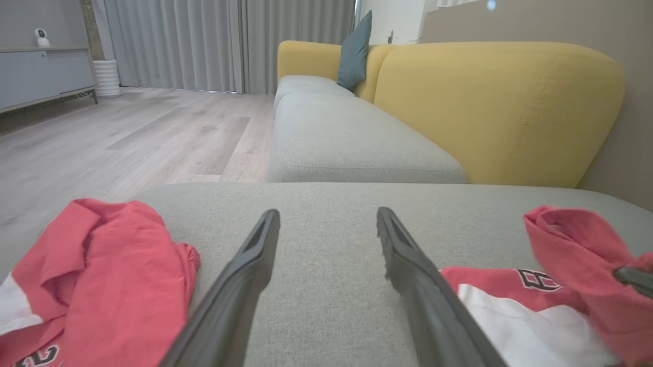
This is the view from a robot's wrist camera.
* **depth at the yellow backrest at column 500, row 101:** 655 mm
* **nearest pick (the spot at column 326, row 65, the garment at column 571, row 254):** the garment at column 571, row 254
* **more remote of the spot at column 514, row 323 and the spot at column 206, row 94:** the spot at column 206, row 94
* **point-to-point distance the yellow backrest at column 500, row 101–the spot at column 206, row 94:** 3382 mm
* **depth at the spot at column 523, row 137:** 616 mm
* **Distance (the spot at column 572, row 163, the garment at column 571, row 254):** 727 mm
* **depth reading for the spot at column 242, row 30:** 3116 mm
* **the spot at column 377, row 82 distance from viewpoint:** 1595 mm
